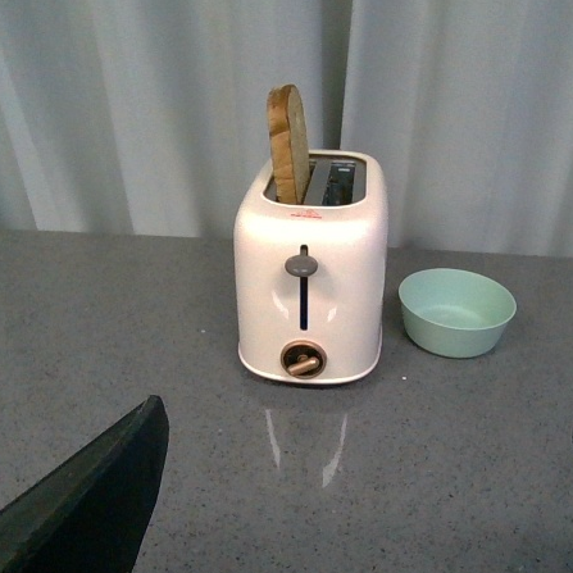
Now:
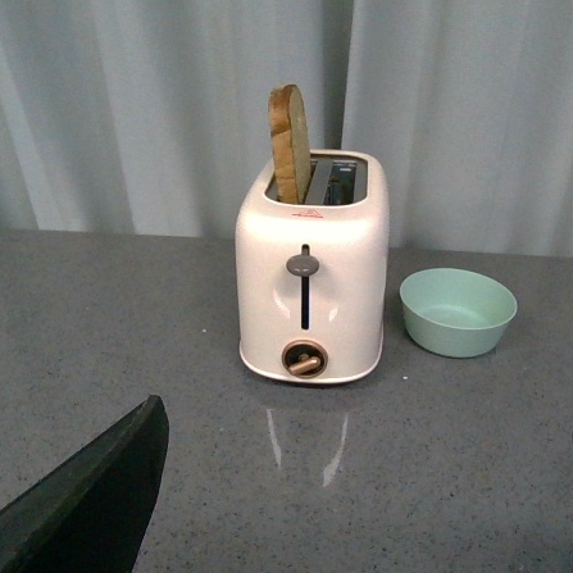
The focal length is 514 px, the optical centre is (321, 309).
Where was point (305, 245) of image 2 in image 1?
[304, 245]
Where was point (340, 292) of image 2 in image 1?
[339, 293]
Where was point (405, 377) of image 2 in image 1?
[404, 377]
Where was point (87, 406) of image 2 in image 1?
[86, 407]
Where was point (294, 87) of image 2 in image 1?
[292, 88]
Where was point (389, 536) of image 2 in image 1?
[387, 537]
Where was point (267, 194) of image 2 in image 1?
[265, 194]
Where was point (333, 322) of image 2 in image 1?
[332, 323]
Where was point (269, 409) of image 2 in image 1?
[268, 410]
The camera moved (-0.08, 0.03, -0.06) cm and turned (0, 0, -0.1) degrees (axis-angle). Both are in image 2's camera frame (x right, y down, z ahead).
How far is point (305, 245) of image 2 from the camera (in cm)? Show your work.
Match in image 1: (304, 245)
Lens distortion: small
With the camera's turn undone = (304, 245) rotated by (0, 0, 0.1) degrees = (304, 245)
Disparity in x = 304 - 305 = -1 px, too small to triangulate
Estimated depth: about 39.0 cm
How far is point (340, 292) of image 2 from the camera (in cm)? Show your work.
Match in image 1: (339, 293)
Lens distortion: small
With the camera's turn undone = (339, 293) rotated by (0, 0, 0.1) degrees = (339, 293)
Disparity in x = 339 - 340 = -1 px, too small to triangulate
Estimated depth: about 40.9 cm
